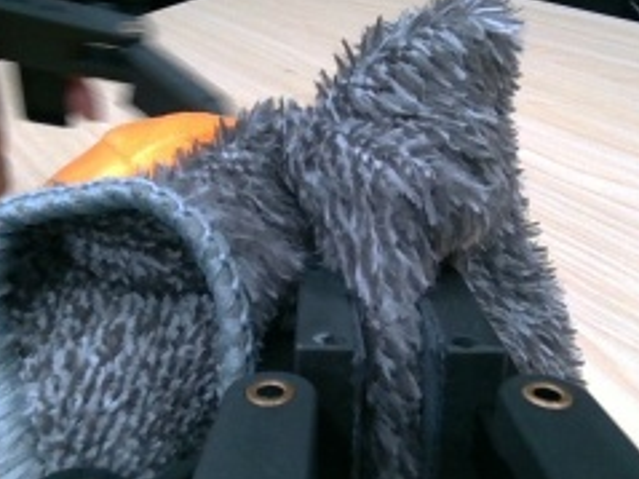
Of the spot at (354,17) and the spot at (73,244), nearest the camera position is the spot at (73,244).
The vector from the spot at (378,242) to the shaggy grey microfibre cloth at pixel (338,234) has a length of 0.6 centimeters.
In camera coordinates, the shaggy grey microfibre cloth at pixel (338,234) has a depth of 8.9 centimeters.
